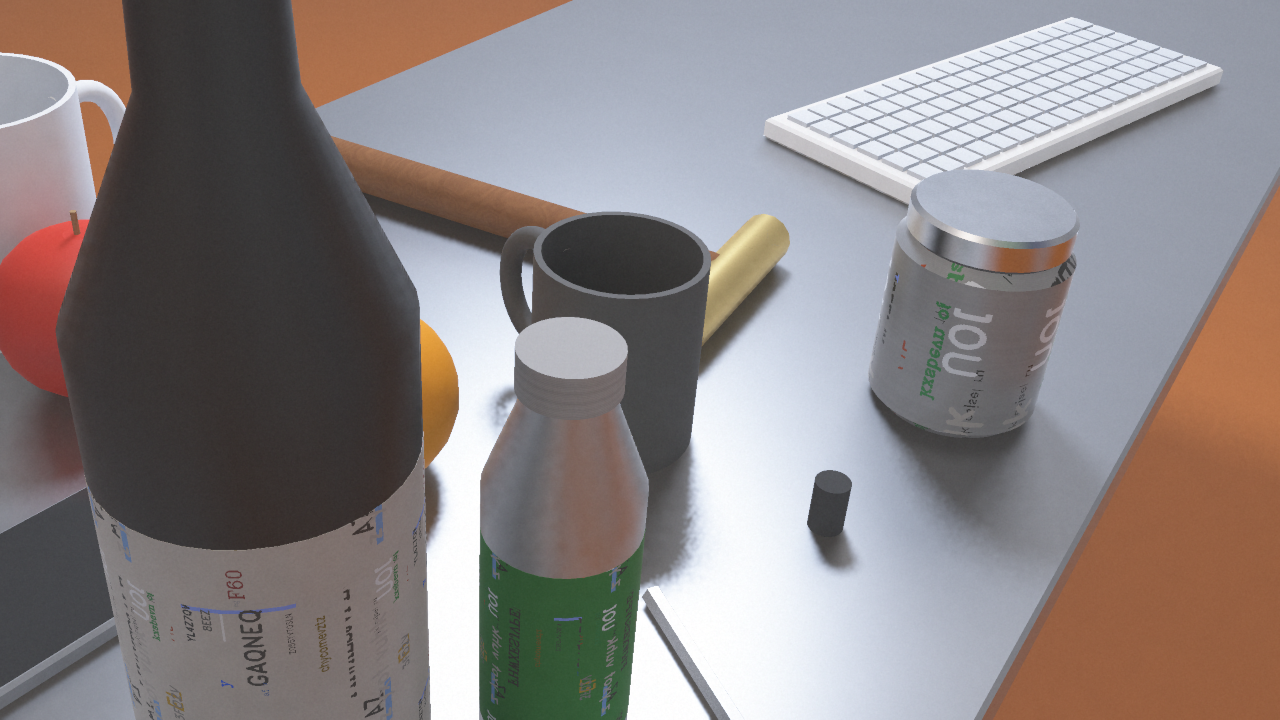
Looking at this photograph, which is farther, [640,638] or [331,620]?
[640,638]

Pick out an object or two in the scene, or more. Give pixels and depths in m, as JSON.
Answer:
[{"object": "jar", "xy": [973, 302], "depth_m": 0.540}, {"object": "cap", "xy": [829, 503], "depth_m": 0.512}]

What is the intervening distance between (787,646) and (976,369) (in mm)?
158

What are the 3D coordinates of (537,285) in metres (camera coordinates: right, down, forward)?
(-0.040, -0.029, 0.518)

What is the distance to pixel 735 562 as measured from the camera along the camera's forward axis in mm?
506

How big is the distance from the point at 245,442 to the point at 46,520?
0.882ft

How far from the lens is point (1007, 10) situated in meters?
1.090

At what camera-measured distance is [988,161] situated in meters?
0.800

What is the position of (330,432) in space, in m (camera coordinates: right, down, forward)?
(-0.063, 0.015, 0.269)

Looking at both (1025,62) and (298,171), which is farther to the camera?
(1025,62)

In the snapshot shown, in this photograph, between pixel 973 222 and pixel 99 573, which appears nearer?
pixel 99 573

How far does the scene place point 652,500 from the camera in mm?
533

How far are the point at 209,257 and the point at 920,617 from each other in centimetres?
32.2

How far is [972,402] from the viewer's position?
1.857 ft

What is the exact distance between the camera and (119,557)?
0.946 feet

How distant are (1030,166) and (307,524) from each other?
2.135 feet

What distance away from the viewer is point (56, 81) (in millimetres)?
596

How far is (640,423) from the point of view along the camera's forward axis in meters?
0.530
